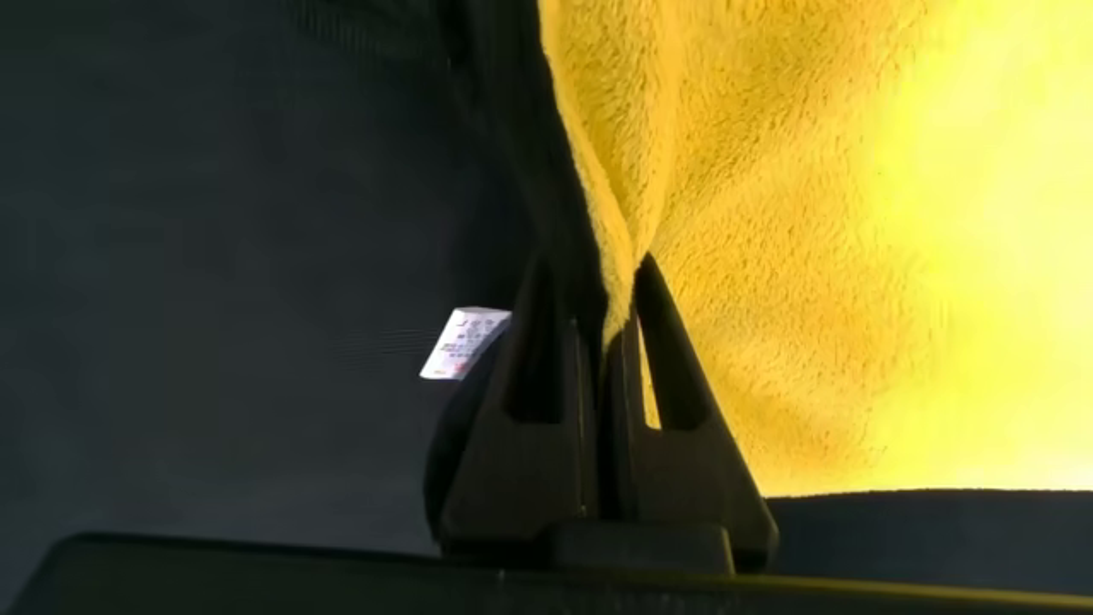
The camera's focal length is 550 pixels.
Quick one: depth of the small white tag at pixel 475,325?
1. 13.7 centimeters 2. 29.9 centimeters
1
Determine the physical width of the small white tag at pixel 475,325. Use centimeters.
1.1 centimeters.
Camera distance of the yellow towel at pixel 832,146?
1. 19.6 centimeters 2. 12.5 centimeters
2
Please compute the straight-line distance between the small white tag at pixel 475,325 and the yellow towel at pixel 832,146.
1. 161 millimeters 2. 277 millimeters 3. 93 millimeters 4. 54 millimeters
3
